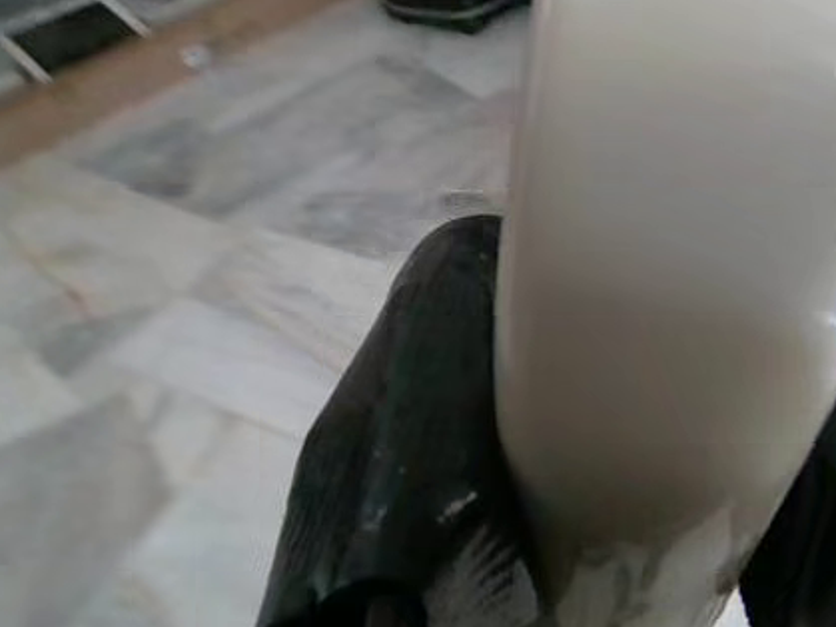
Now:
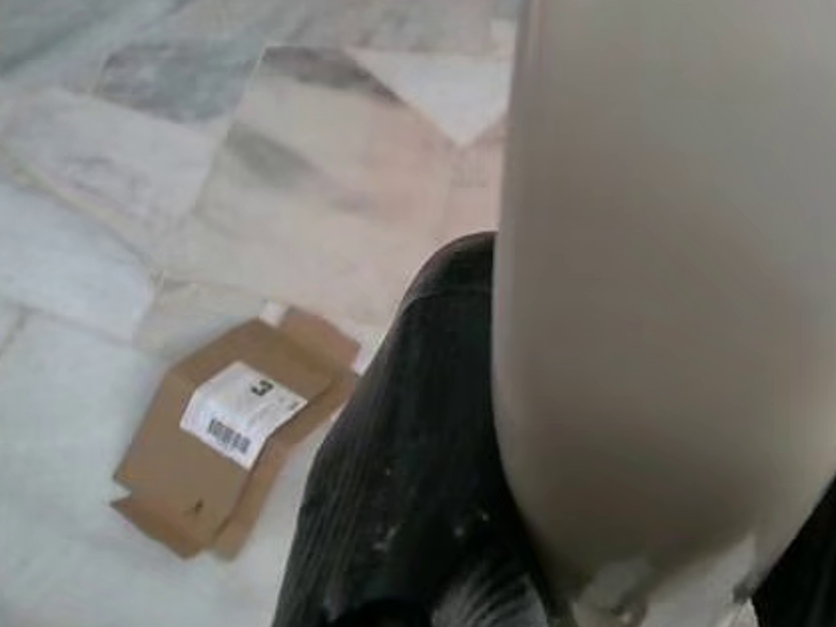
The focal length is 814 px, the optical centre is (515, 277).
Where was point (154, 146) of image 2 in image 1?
[345, 277]
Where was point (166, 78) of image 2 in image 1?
[355, 220]
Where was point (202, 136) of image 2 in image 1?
[386, 268]
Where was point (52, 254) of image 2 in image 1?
[256, 367]
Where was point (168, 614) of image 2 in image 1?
out of view
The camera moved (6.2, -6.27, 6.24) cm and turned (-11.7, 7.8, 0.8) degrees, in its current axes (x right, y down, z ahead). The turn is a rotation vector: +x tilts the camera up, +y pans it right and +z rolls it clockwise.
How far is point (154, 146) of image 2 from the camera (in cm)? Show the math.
Match in image 1: (345, 277)
Lens distortion: small
With the camera's turn undone = (345, 277) rotated by (11.7, -7.8, -0.8) degrees = (219, 108)
Disparity in x = 219 - 154 = 65 px
Pixels from centre = 219 - 515 = -296 px
Depth = (focal length * move right - pixels from centre * move ahead) / disparity = (814 * 6.2 - (-296) * 6.24) / 65 = (5046.8 - (-1847.04)) / 65 = 6893.84 / 65 = 106.1 cm
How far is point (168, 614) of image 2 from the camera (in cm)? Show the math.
Match in image 1: out of view, so can't triangulate
Depth by eye ≈ 73.0 cm
